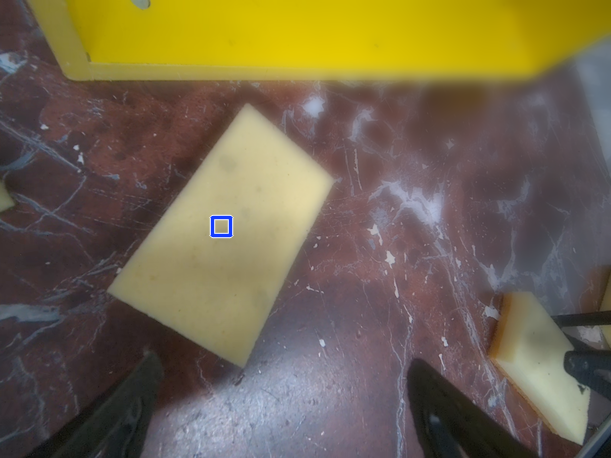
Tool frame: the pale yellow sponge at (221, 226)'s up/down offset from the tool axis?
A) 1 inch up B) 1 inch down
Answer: A
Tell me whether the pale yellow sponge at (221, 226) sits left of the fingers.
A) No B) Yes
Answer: B
